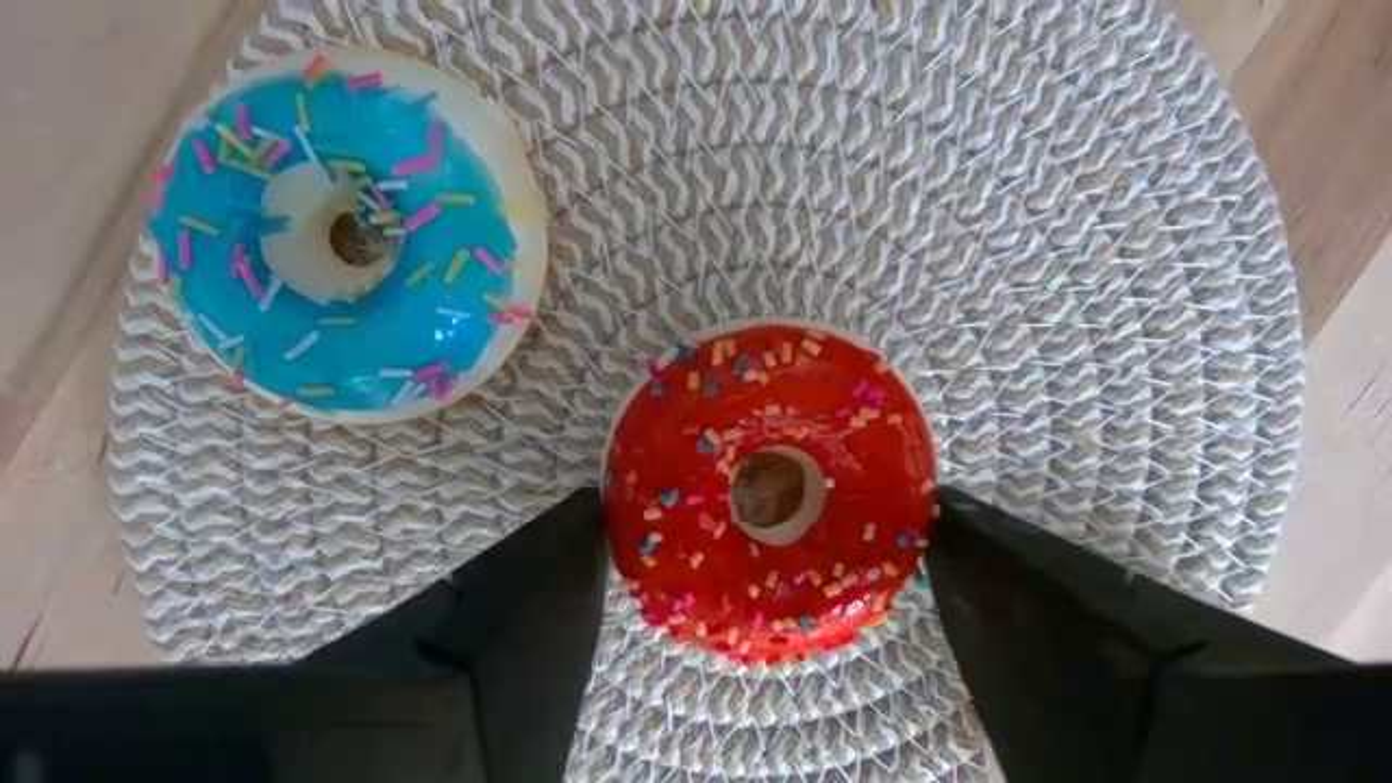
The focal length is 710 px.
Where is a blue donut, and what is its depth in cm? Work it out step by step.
Position in the image: (344, 233)
Endpoints: (270, 394), (431, 71)
Span in the image = sqrt((431 - 270)**2 + (394 - 71)**2) = 361 px
Real span ~ 4.6 cm
Depth = focal length * real span / span in the image = 710 * 4.6 / 361 = 9.0 cm
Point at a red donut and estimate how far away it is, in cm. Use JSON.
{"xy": [766, 490], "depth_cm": 10.1}
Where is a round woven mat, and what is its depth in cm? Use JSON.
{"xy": [1045, 242], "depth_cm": 11.5}
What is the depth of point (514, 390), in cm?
10.7
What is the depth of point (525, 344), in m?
0.11
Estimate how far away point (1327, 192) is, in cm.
12.6
